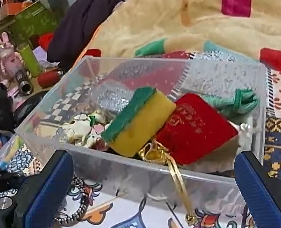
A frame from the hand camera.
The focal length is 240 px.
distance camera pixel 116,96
I'd estimate 10.6 inches.
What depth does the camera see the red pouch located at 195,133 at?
I'd say 8.0 inches.
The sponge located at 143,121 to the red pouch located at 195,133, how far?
1.8 inches
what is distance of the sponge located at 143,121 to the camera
Roughly 8.2 inches from the viewpoint.
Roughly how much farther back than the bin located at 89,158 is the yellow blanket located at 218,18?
I'd say 14.4 inches.
